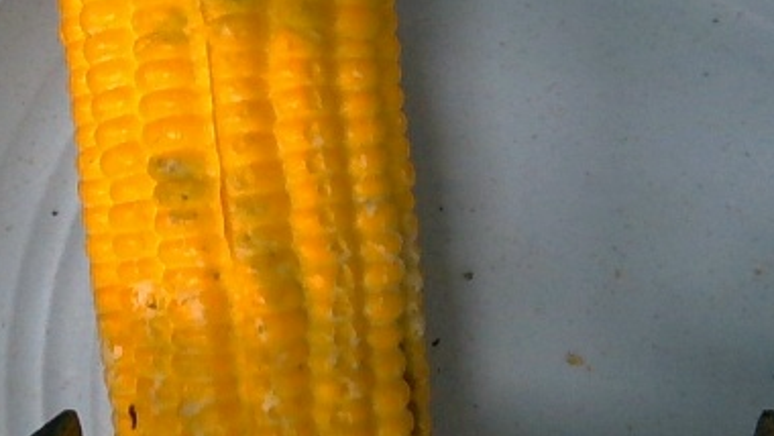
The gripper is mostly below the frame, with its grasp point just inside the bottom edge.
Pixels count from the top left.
Horizontally, the corn at (243, 263) is offset from the gripper to the left.
In the tool frame, the up-or-down offset from the tool line to the corn at (243, 263) is 1.7 cm up.
The axial distance from the jaws to the corn at (243, 263) is 1.3 cm.
